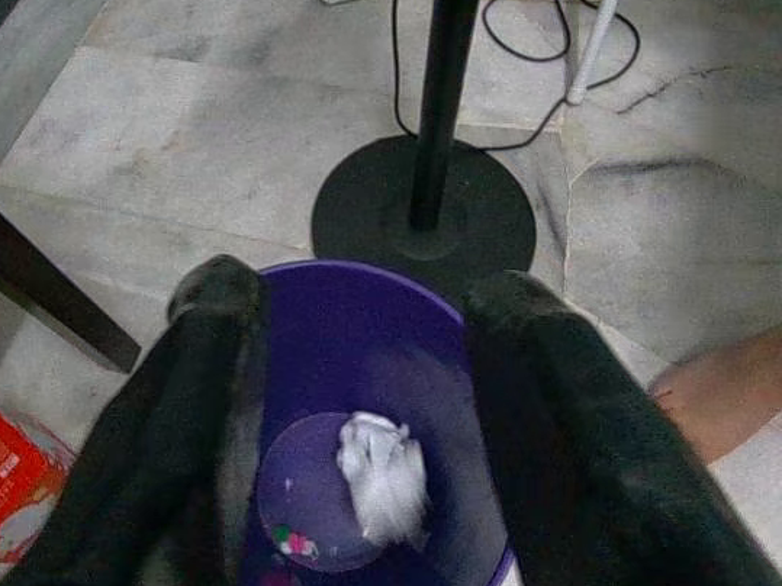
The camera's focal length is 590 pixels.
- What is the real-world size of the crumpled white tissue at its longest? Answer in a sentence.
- I make the crumpled white tissue about 124mm.
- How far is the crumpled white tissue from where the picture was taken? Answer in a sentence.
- The depth is 607mm.
